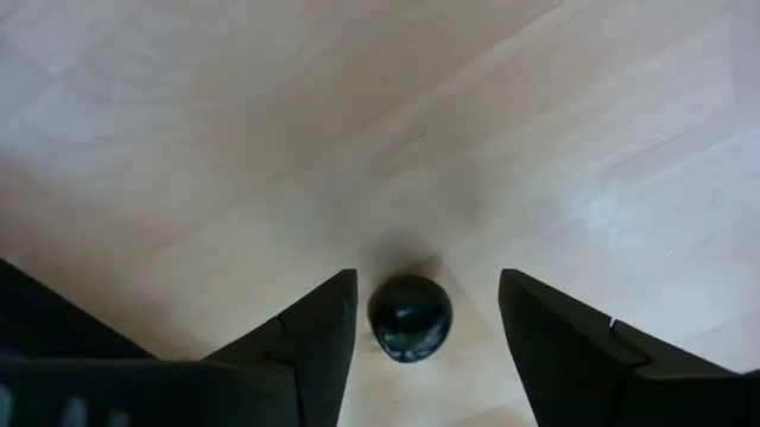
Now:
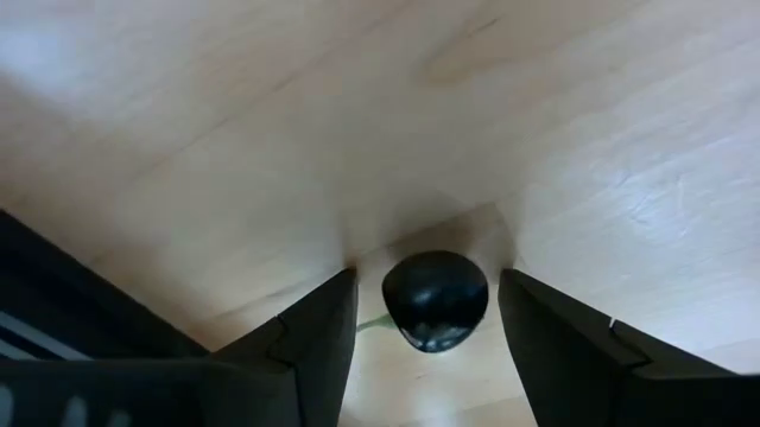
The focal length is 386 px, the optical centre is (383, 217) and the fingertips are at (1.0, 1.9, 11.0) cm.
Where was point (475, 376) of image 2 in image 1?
[450, 389]
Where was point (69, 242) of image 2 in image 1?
[91, 306]
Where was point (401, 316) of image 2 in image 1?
[383, 330]
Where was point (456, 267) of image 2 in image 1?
[427, 288]
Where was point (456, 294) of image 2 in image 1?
[427, 312]
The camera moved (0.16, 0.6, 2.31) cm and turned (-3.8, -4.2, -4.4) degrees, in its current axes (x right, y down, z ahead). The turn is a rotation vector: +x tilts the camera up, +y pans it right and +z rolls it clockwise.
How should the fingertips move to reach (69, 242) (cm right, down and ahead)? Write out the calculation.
Same point in image 1: (91, 306)
Lens distortion: small
With the camera's turn undone = (91, 306) rotated by (3.8, 4.2, 4.4) degrees = (131, 256)
Parallax in x = 131 - 69 = 62 px
Pixels from centre = 131 - 383 = -252 px
Depth = (focal length * move right - pixels from centre * move ahead) / parallax = (386 * 0.16 - (-252) * 2.31) / 62 = (61.76 - (-582.12)) / 62 = 643.88 / 62 = 10.4 cm
Right of the camera = (x - centre x) * depth / focal length = (69 - 383) * 10.4 / 386 = -8.5 cm
Down from the camera = (y - centre y) * depth / focal length = (242 - 217) * 10.4 / 386 = 0.7 cm
Offset = (right, down, depth) - fingertips = (-8.5, 0.7, 10.4) - (1.0, 1.9, 11.0) = (-9.5, -1.2, -0.6) cm
Between the fingers? no
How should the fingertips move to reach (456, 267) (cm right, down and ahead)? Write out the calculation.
Same point in image 1: (427, 288)
Lens distortion: small
With the camera's turn undone = (427, 288) rotated by (3.8, 4.2, 4.4) degrees = (451, 267)
Parallax in x = 451 - 456 = -5 px, too small to triangulate
Depth ≈ 10.0 cm
Right of the camera = (x - centre x) * depth / focal length = (456 - 383) * 10.0 / 386 = 1.9 cm
Down from the camera = (y - centre y) * depth / focal length = (267 - 217) * 10.0 / 386 = 1.3 cm
Offset = (right, down, depth) - fingertips = (1.9, 1.3, 10.0) - (1.0, 1.9, 11.0) = (0.9, -0.6, -1.0) cm
Between the fingers? yes
